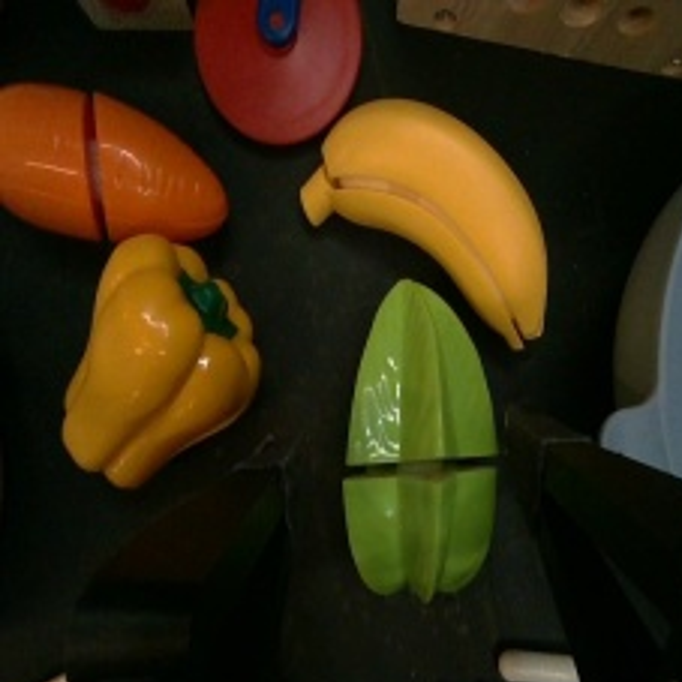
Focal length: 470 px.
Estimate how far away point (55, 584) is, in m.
0.161
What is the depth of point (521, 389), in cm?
17.8
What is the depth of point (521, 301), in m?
0.152
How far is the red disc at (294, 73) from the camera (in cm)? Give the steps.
True span ≈ 5.5 cm
Opposite edges: (199, 73), (359, 73)
Span in the image = 359 - 199 = 160 px
Distance from the camera = focal length × true span / span in the image = 470 × 5.5 / 160 = 16.2 cm
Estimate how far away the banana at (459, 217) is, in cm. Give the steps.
True span ≈ 7.7 cm
Opposite edges: (329, 138), (544, 270)
Span in the image = √((544 - 329)² + (270 - 138)²) = 252 px
Distance from the camera = focal length × true span / span in the image = 470 × 7.7 / 252 = 14.4 cm
